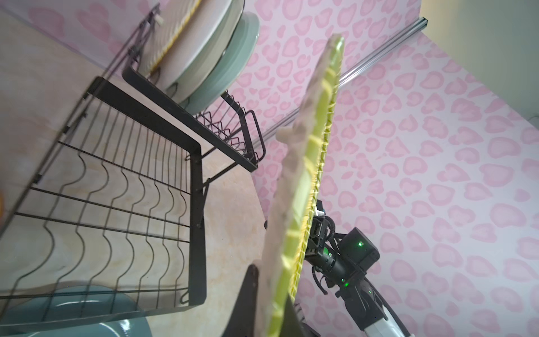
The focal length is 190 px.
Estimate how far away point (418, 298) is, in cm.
60.7
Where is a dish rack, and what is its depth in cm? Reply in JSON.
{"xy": [102, 230], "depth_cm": 33.3}
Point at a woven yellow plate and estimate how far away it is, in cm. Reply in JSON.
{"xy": [283, 233], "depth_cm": 6.6}
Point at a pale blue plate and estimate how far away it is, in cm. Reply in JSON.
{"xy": [227, 70], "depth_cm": 25.2}
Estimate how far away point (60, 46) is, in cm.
43.5
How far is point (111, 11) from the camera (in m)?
0.452
